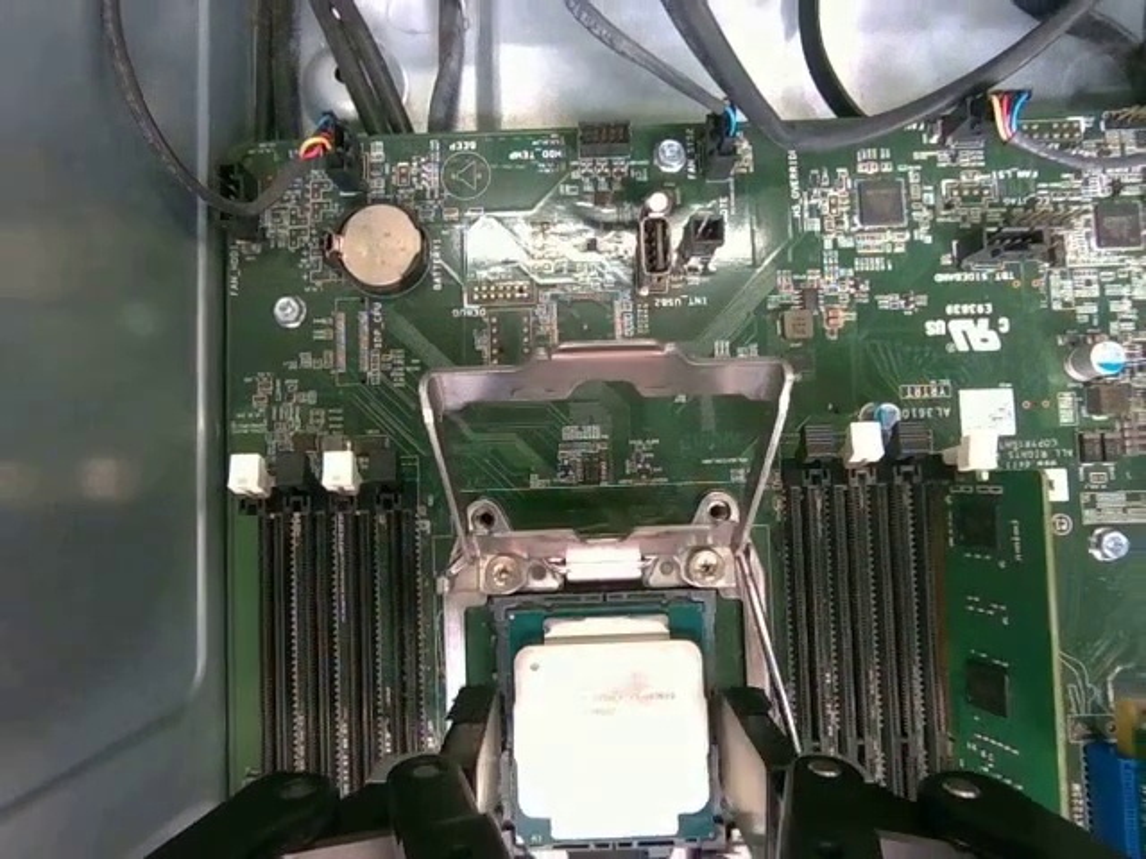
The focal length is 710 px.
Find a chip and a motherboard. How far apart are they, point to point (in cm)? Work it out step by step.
Chip: at (881, 201), depth ≈ 17.4 cm
Motherboard: at (944, 285), depth ≈ 17.3 cm
Gap in the image plane ≈ 2.6 cm
Depth gap = 17.4 - 17.3 = 0.1 cm
Distance = sqrt(gap in the image plane^2 + depth gap^2) = sqrt(2.6^2 + 0.1^2) = 2.6 cm
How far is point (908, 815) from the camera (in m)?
0.101
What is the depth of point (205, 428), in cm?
16.6
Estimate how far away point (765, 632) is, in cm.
16.6
